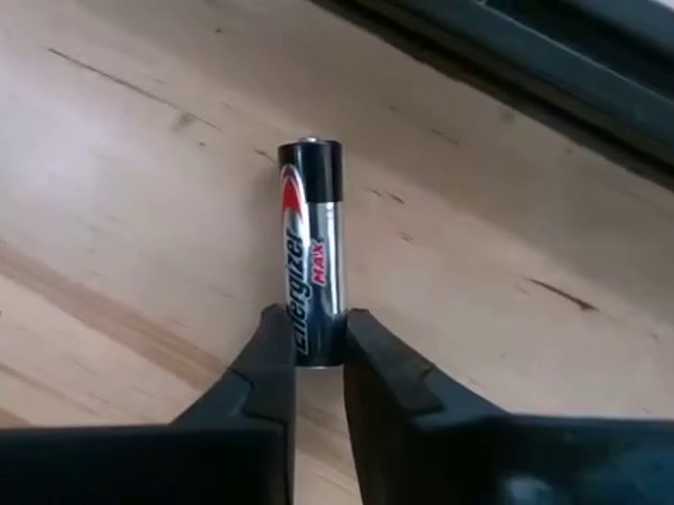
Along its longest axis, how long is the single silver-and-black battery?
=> 4.4 centimeters
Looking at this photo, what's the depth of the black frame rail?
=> 8.5 centimeters
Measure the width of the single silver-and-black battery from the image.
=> 1.1 centimeters
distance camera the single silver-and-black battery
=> 8.7 centimeters
